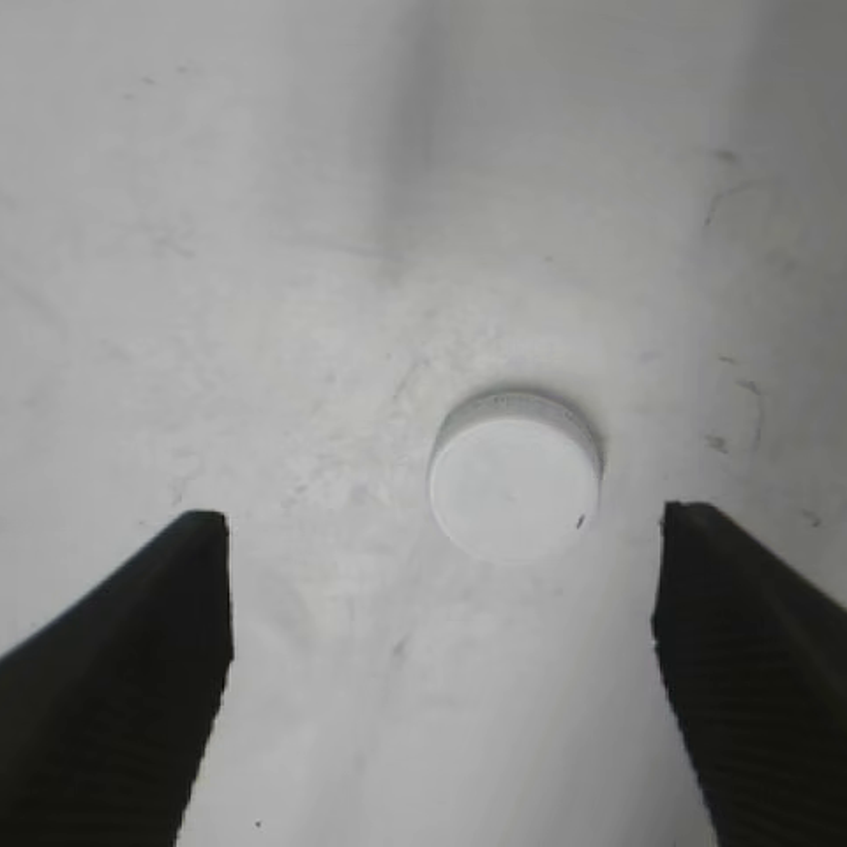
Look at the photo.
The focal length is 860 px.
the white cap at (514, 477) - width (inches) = 1.5
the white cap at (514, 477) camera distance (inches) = 7.6
